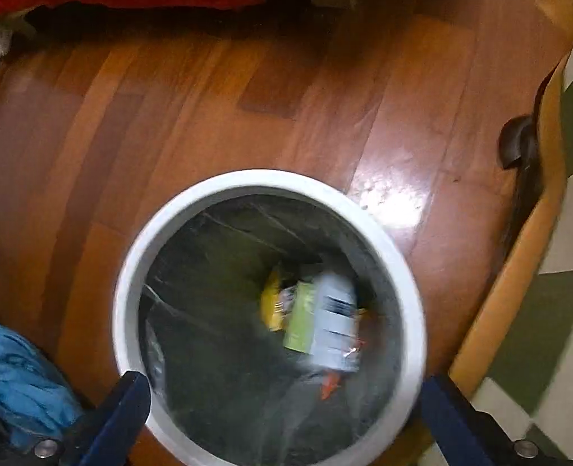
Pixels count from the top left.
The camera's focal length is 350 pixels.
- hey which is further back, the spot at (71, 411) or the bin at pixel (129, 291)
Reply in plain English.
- The spot at (71, 411) is farther.
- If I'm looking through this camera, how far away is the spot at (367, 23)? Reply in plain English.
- Close to 52 cm.
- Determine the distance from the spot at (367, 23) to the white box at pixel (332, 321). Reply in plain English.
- approx 50 cm
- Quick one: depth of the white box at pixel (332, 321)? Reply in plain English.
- The depth is 37 cm.
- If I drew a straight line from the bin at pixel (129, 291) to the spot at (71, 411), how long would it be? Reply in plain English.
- Just about 44 cm.
